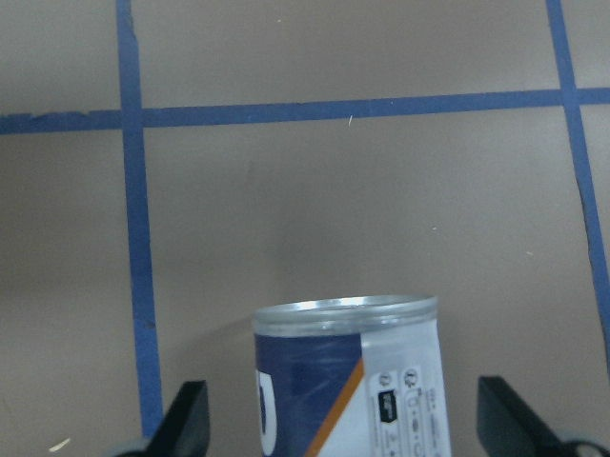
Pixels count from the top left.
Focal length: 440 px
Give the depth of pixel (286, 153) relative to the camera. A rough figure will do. 22 centimetres
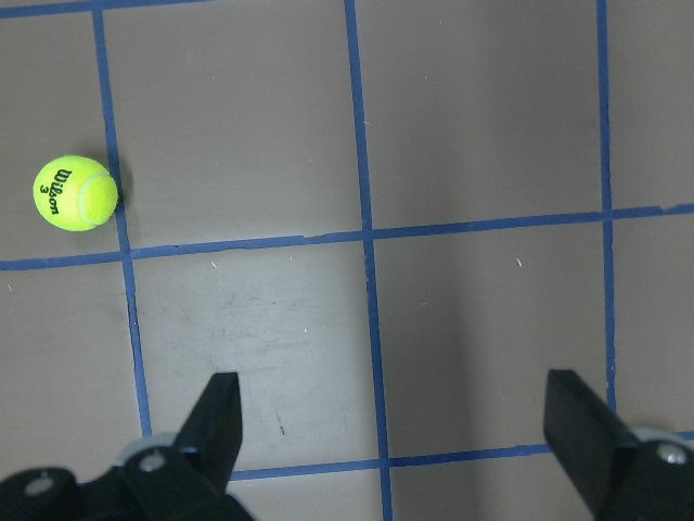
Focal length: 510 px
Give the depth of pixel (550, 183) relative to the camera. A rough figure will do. 50 centimetres
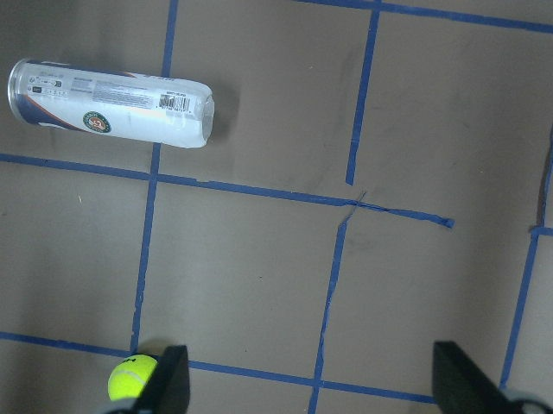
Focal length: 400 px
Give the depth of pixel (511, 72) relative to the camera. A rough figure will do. 48 centimetres
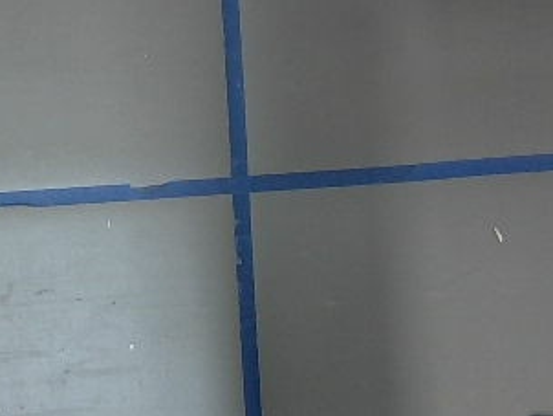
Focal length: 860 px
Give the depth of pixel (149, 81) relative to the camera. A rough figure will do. 49 centimetres
